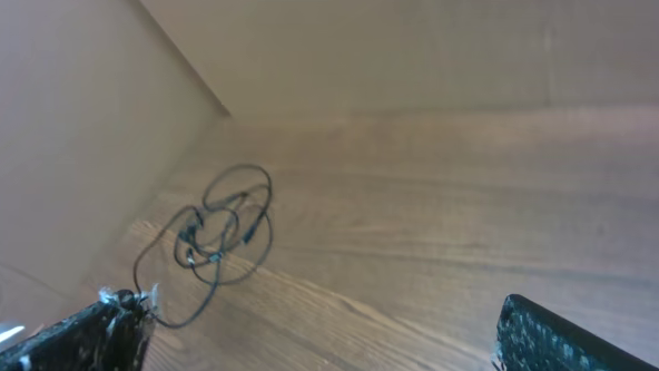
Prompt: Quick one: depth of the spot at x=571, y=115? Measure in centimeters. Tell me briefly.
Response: The spot at x=571, y=115 has a depth from the camera of 50.9cm.

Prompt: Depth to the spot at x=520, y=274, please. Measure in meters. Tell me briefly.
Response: Seen from the camera, the spot at x=520, y=274 lies at a depth of 0.408m.

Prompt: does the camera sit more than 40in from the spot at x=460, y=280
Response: no

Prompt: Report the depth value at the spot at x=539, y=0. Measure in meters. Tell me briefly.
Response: The distance from the camera to the spot at x=539, y=0 is 0.435m.

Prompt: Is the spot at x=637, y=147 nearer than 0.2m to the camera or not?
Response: no

